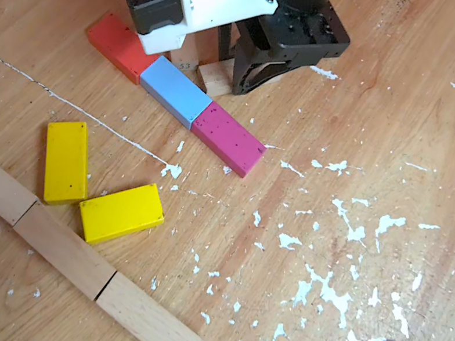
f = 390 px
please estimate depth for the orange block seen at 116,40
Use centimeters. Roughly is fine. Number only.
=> 34
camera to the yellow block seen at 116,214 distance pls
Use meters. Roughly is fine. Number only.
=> 0.29
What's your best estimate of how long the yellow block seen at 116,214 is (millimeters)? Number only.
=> 58
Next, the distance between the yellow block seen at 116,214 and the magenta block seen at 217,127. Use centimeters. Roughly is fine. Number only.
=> 10
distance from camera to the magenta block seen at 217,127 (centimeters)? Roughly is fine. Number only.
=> 33
